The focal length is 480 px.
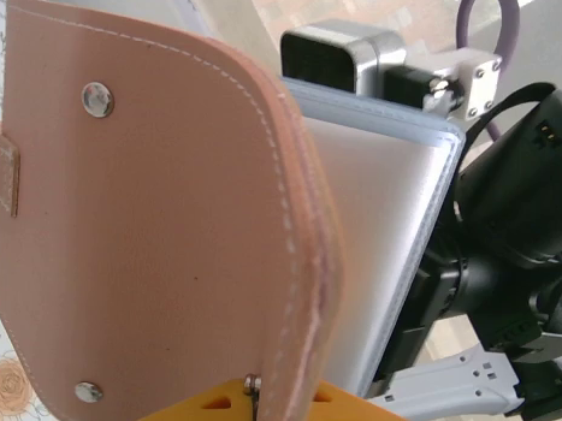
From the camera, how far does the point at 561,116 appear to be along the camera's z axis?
0.191 m

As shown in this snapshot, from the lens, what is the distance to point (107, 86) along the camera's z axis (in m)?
0.103

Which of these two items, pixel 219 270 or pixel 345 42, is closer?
pixel 219 270

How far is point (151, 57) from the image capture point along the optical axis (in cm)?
9.6

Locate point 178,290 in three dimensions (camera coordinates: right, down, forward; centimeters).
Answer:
(-2.4, 1.9, 11.1)

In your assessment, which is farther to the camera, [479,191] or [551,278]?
[551,278]

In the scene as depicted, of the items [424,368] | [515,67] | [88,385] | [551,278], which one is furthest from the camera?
[515,67]

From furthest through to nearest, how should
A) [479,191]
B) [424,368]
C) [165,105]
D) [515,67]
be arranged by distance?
[515,67] > [424,368] > [479,191] > [165,105]

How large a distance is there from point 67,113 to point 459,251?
0.596 feet

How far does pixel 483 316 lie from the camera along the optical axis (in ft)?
0.858

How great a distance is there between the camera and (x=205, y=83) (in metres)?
0.092

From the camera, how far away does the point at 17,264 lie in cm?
13.3

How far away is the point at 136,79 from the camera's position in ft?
0.325

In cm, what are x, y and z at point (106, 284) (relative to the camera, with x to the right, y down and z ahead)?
(-4.4, 1.9, 11.7)

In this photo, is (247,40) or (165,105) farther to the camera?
(247,40)

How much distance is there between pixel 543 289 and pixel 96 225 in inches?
8.80

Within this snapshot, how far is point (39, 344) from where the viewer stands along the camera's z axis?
0.433ft

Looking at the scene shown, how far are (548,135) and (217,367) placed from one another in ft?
0.528

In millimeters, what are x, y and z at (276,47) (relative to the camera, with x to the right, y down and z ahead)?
(-8, -245, 720)

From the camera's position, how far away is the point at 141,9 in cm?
71.2

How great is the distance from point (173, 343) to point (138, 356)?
0.012m

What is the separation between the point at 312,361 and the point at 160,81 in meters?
0.065

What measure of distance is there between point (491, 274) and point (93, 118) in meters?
0.204
